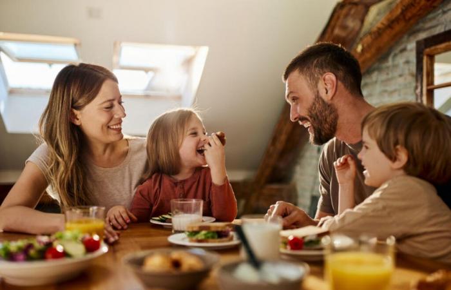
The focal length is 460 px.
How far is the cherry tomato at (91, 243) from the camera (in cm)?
118.8
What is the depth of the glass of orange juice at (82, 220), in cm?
140.3
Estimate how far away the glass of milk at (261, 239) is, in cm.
110.2
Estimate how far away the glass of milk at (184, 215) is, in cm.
164.4
